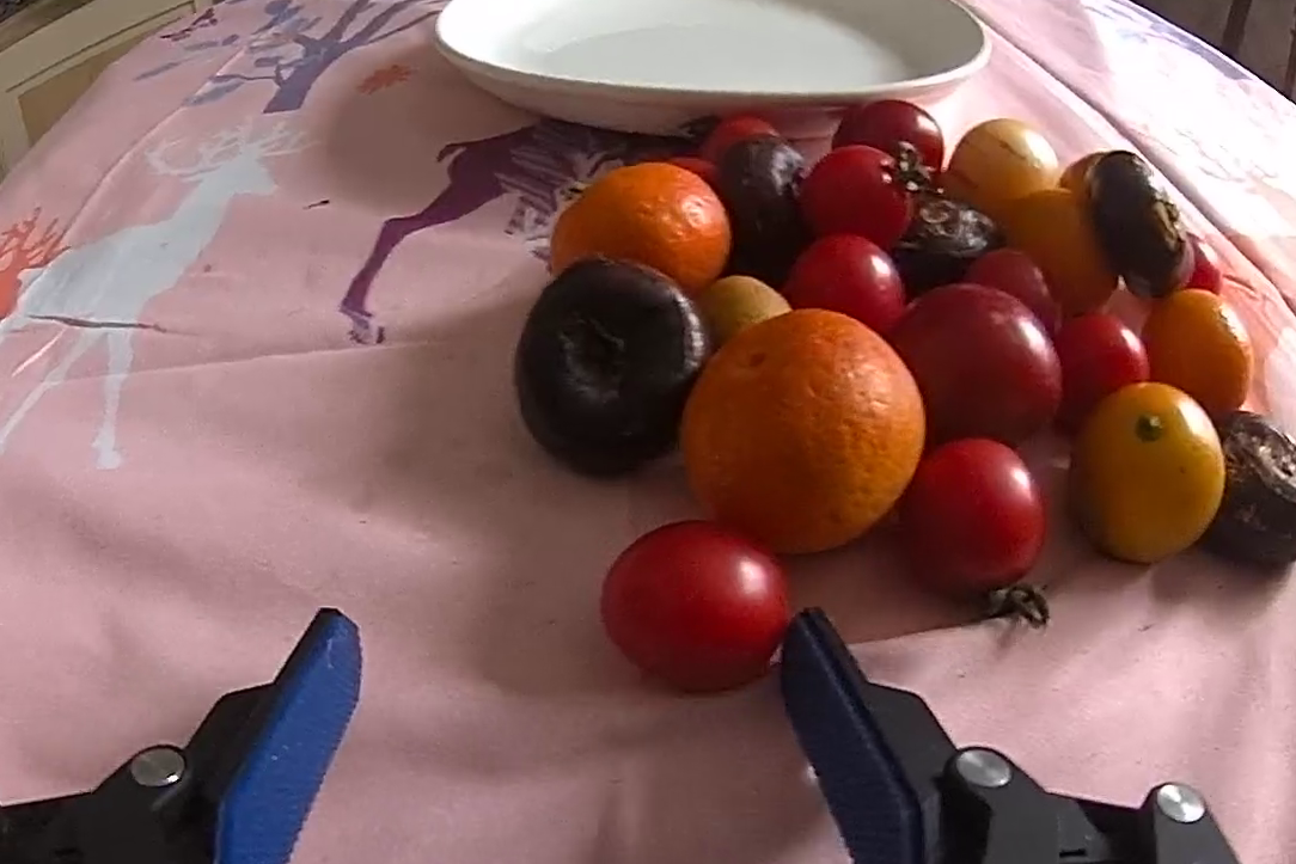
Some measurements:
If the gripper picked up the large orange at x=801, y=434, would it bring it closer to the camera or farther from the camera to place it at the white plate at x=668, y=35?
Farther
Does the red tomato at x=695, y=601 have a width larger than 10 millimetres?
Yes
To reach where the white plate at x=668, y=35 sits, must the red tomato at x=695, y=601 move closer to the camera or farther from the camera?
Farther
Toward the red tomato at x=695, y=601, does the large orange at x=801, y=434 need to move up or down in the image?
Down
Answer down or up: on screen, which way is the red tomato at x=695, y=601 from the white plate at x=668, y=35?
Down
